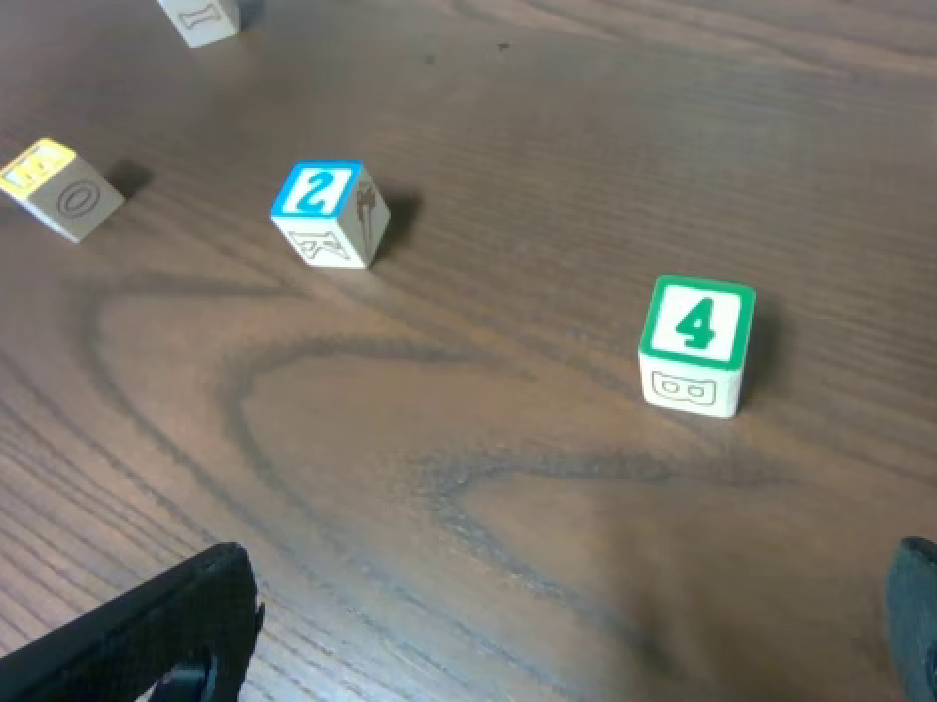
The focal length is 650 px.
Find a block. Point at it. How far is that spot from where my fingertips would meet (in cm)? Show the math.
Where the fingertips would meet: at (558, 594), depth ≈ 9.5 cm
Block: at (696, 332), depth ≈ 18.7 cm
Ahead = object depth - fingertip depth = 18.7 - 9.5 = 9.2 cm
Right of the fingertips ≈ 4.0 cm
Down from the fingertips ≈ -4.2 cm
Distance = √(ahead² + right² + down²) = √(9.2² + 4.0² + (-4.2)²) = 10.9 cm
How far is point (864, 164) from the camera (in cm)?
24.6
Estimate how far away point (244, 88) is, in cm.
34.1
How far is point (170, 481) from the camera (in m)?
0.226
